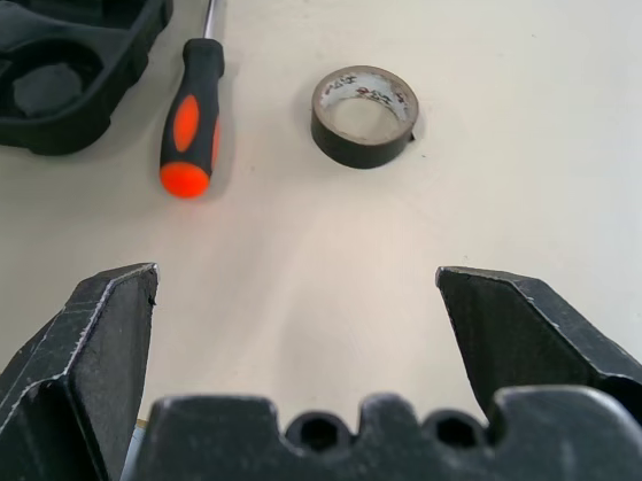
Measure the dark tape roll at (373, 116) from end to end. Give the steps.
Real size: about 5.2 cm
Endpoints: (313, 114), (416, 119)
Apparent size = sqrt((416 - 313)^2 + (119 - 114)^2) = 103 px
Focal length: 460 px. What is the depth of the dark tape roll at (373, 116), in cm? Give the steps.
Distance from the camera = focal length * real size / apparent size = 460 * 5.2 / 103 = 23.2 cm
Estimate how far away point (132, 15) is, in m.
0.262
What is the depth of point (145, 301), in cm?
9.5
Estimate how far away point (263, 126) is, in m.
0.246
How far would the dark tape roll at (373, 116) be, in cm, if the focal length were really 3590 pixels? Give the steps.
Distance from the camera = focal length * real size / apparent size = 3590 * 5.2 / 103 = 181.2 cm
